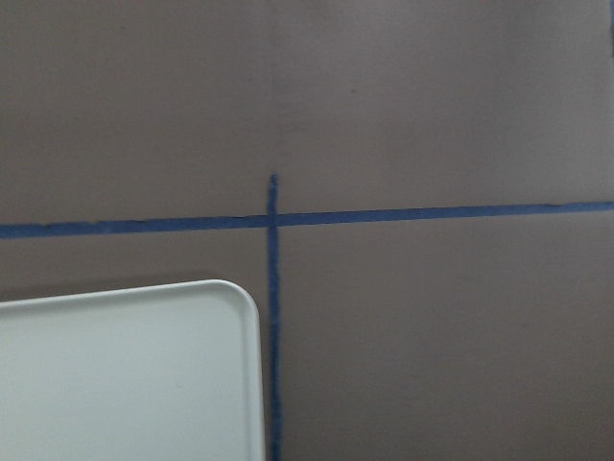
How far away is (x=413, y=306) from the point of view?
405mm

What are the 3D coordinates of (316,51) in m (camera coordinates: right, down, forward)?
(0.007, -0.156, 0.383)

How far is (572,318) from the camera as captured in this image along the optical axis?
462mm

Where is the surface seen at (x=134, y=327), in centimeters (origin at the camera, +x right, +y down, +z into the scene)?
(-12.8, 7.0, 33.1)

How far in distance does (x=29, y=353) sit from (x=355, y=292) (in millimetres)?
251

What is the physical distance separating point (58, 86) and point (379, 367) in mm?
339

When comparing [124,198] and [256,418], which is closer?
[124,198]

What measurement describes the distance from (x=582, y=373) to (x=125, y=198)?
0.476m

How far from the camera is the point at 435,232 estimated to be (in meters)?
0.414

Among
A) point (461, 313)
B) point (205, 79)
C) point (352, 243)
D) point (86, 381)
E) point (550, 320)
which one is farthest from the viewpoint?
point (550, 320)

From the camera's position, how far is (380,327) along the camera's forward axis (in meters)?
0.395

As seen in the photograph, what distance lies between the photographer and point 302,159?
1.237ft

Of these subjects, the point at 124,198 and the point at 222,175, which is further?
the point at 222,175

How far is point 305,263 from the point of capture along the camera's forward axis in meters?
0.375

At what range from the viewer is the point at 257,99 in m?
0.367

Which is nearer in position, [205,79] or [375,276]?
[205,79]

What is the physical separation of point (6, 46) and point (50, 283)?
17.1 centimetres

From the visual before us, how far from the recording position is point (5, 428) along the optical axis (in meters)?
0.304

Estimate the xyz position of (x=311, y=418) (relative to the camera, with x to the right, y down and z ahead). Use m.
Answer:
(0.003, 0.155, 0.373)

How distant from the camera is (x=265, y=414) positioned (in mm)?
361

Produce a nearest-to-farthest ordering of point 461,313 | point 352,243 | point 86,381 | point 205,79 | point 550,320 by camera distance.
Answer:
1. point 86,381
2. point 205,79
3. point 352,243
4. point 461,313
5. point 550,320

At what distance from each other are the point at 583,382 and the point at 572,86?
31.1cm

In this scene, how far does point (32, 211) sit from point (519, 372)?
44.9 cm
